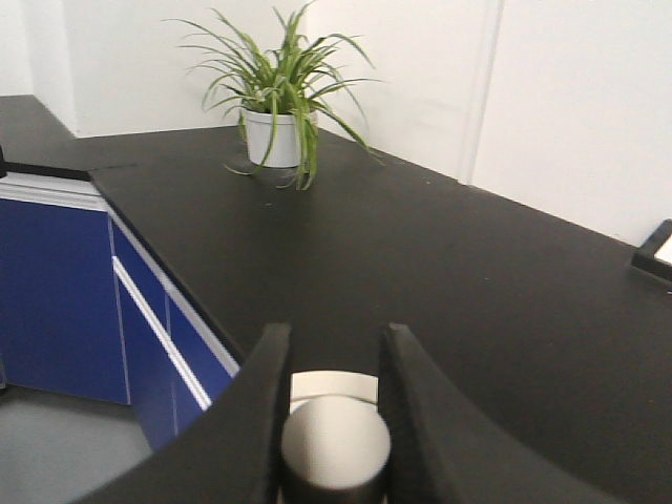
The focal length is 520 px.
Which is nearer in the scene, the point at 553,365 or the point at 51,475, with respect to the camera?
the point at 553,365

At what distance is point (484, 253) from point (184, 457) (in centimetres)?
84.9

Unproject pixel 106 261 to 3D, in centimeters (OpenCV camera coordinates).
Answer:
(-54.3, 6.4, 120.4)

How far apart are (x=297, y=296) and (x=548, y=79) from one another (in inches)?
26.72

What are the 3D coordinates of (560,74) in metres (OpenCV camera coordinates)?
(0.422, -0.308, 0.995)

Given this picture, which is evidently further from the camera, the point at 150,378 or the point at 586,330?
the point at 150,378

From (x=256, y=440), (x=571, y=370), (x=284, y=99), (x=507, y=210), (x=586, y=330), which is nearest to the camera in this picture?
(x=256, y=440)

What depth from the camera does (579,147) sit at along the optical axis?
99.4 centimetres

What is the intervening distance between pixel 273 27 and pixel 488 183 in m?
0.823

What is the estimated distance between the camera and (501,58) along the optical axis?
1091 millimetres

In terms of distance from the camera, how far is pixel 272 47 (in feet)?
5.159

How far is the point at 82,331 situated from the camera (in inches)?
51.63

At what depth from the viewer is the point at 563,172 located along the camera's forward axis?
1032 millimetres

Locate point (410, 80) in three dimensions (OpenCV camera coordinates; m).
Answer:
(0.180, -0.394, 1.318)

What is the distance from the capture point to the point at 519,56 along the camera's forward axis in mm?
1057

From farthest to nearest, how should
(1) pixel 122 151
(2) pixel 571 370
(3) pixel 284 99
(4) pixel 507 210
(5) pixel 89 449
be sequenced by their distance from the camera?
(5) pixel 89 449, (1) pixel 122 151, (3) pixel 284 99, (4) pixel 507 210, (2) pixel 571 370

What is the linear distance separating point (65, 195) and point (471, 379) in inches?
38.83

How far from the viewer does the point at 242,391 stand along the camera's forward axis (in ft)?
0.285

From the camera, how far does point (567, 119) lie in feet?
3.287

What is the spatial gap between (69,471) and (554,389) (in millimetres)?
1287

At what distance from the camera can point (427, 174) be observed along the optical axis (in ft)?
4.149

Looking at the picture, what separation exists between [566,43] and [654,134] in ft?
0.777

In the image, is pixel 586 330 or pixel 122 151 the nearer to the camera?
pixel 586 330
